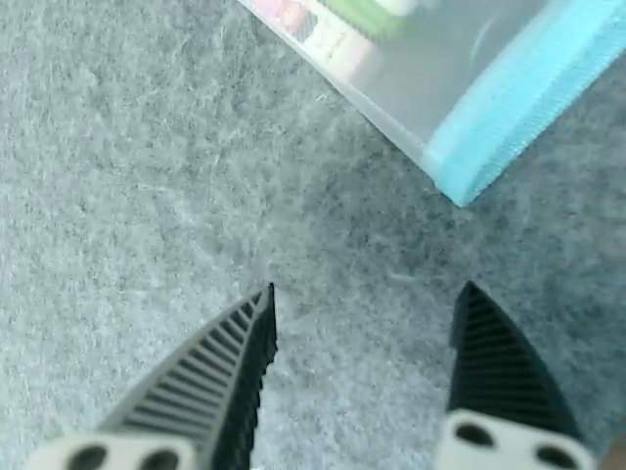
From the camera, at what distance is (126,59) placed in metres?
0.205

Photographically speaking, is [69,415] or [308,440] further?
[69,415]

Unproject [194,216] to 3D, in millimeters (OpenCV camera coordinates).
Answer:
(-53, -9, 196)

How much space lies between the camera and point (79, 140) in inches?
9.00

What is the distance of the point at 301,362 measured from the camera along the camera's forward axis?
0.177 metres

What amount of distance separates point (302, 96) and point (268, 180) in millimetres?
35

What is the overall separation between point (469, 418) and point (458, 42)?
0.369 ft

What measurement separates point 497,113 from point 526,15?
1.17 inches

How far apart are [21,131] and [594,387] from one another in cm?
29.8

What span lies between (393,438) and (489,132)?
11.1 cm

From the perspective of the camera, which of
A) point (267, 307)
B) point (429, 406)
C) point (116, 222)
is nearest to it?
point (267, 307)

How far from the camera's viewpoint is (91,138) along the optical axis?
224 mm

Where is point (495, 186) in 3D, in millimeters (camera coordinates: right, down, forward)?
(57, -16, 138)

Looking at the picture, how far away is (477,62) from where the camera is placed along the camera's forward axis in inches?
5.36

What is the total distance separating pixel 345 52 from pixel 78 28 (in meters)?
0.149

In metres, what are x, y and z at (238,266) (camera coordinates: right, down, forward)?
(-0.032, 0.012, 0.187)

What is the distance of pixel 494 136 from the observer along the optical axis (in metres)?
0.130

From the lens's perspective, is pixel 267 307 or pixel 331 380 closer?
pixel 267 307

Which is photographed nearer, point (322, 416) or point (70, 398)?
point (322, 416)

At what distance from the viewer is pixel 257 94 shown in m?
0.174

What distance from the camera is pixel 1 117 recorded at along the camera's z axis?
26.3 centimetres

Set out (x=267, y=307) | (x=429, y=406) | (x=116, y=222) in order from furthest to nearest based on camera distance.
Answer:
(x=116, y=222), (x=429, y=406), (x=267, y=307)

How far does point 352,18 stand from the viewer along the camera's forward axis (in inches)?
6.04
